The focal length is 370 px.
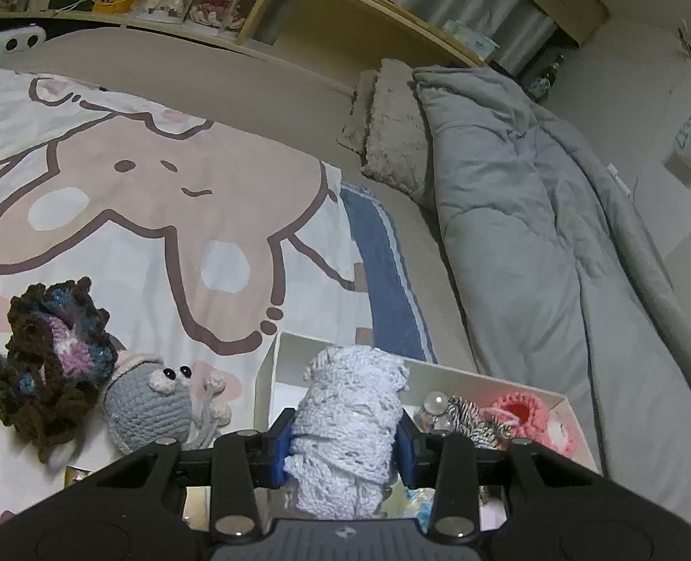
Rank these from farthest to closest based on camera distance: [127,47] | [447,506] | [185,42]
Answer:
[185,42] → [127,47] → [447,506]

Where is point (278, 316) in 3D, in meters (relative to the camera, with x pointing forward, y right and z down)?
(0.287, -0.053, 0.028)

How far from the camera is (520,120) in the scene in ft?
2.171

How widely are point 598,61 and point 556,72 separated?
19.9 centimetres

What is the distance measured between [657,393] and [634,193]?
78.8cm

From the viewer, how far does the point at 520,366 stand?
385 mm

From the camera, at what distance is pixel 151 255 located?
265 millimetres

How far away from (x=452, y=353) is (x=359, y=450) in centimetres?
31.9

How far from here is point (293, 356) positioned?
0.748 feet

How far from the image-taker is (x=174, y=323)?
0.237m

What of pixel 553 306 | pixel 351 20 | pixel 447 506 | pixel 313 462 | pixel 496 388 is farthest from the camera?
pixel 351 20

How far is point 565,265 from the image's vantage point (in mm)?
474

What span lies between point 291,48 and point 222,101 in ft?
2.146

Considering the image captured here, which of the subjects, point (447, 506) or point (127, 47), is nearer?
point (447, 506)

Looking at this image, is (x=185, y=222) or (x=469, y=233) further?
(x=469, y=233)

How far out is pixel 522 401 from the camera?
0.918 feet

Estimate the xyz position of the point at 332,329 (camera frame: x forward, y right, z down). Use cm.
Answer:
(29.9, -1.0, 4.0)

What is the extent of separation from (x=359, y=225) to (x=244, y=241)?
0.167 metres

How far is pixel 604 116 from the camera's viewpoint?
924 millimetres

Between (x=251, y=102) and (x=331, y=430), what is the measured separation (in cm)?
66.9

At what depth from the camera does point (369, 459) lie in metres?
0.106

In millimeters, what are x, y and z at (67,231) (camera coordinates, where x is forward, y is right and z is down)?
(234, -221, -48)

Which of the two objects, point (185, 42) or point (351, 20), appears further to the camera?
point (351, 20)
